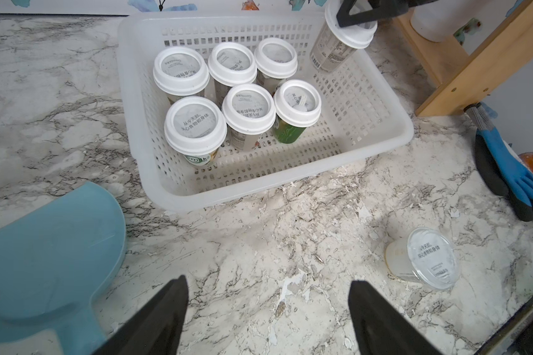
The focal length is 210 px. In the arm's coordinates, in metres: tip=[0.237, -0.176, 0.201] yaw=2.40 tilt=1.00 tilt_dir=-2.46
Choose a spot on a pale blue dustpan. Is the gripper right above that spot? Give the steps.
Pale blue dustpan: pixel (39, 269)
Where the gripper would land: (233, 294)
Offset right in the image ~ -0.210 m
Offset up in the image ~ 0.022 m
Image right, in the arm's axes = (cos(yaw), sin(yaw)) = (cos(2.40), sin(2.40)) = (-0.737, 0.675)
Image up, in the arm's axes = (-sin(yaw), cos(yaw)) = (-0.675, -0.737)
Move = offset right * image right + offset up * image up = -0.210 * (-0.737, 0.675) + 0.022 * (-0.675, -0.737) = (0.140, -0.158) m
Target = tip + move = (0.237, -0.176) + (0.140, -0.158) = (0.377, -0.334) m
Distance to move = sqrt(0.140**2 + (-0.158)**2) = 0.211 m
Lined up (within 0.02 m)? 0.211 >= 0.02, so no
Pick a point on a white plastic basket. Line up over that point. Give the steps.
White plastic basket: pixel (364, 125)
Where the gripper would land: (233, 294)
Offset right in the image ~ 0.180 m
Offset up in the image ~ 0.216 m
Image right, in the arm's axes = (cos(yaw), sin(yaw)) = (cos(2.40), sin(2.40)) = (-0.737, 0.675)
Image up, in the arm's axes = (-sin(yaw), cos(yaw)) = (-0.675, -0.737)
Move = offset right * image right + offset up * image up = 0.180 * (-0.737, 0.675) + 0.216 * (-0.675, -0.737) = (-0.278, -0.038) m
Target = tip + move = (0.237, -0.176) + (-0.278, -0.038) = (-0.041, -0.214) m
Distance to move = sqrt((-0.278)**2 + (-0.038)**2) = 0.281 m
Already lined up (within 0.02 m)? 0.281 >= 0.02, so no
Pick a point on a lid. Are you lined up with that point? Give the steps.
Lid: pixel (194, 122)
Where the gripper would land: (233, 294)
Offset right in the image ~ -0.065 m
Offset up in the image ~ 0.163 m
Image right, in the arm's axes = (cos(yaw), sin(yaw)) = (cos(2.40), sin(2.40)) = (-0.737, 0.675)
Image up, in the arm's axes = (-sin(yaw), cos(yaw)) = (-0.675, -0.737)
Move = offset right * image right + offset up * image up = -0.065 * (-0.737, 0.675) + 0.163 * (-0.675, -0.737) = (-0.062, -0.164) m
Target = tip + move = (0.237, -0.176) + (-0.062, -0.164) = (0.175, -0.340) m
Distance to move = sqrt((-0.062)**2 + (-0.164)**2) = 0.175 m
Lined up (within 0.02 m)? 0.175 >= 0.02, so no
